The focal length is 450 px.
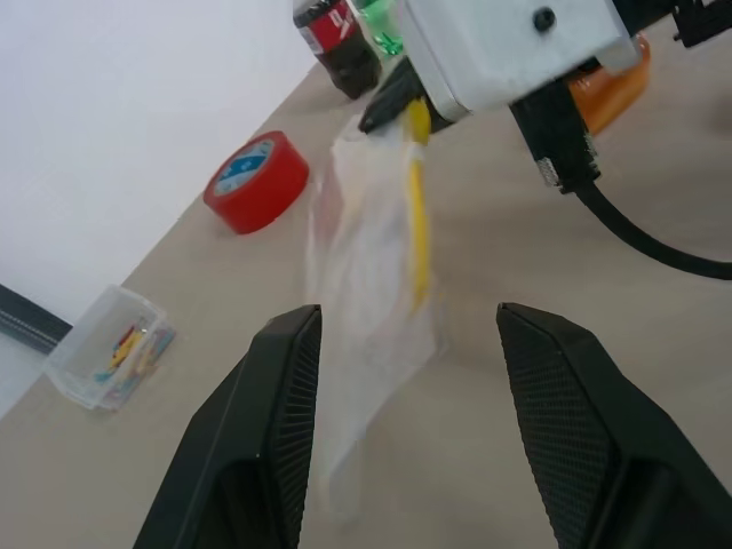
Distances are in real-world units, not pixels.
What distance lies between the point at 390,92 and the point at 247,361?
15.2 cm

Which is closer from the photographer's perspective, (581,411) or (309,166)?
(581,411)

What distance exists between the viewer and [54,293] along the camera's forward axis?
733mm

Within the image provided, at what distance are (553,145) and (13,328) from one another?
33.01 inches

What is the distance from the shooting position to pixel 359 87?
1.771ft

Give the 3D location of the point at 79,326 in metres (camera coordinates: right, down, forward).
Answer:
(-0.302, 0.050, 0.471)

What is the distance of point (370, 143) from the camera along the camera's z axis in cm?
20.7

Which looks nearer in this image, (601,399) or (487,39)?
(601,399)

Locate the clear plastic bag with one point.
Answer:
(366, 275)

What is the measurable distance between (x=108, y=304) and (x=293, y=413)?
474 millimetres

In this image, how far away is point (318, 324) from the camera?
9.6cm

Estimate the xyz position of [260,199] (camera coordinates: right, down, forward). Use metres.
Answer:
(-0.107, -0.080, 0.456)

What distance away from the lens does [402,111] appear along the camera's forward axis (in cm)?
19.0

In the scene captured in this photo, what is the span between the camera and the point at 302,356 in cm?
7.9

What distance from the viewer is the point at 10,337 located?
0.71 metres

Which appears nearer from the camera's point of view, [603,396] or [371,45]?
[603,396]

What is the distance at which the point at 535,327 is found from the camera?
3.29 inches

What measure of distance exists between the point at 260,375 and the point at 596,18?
111 millimetres
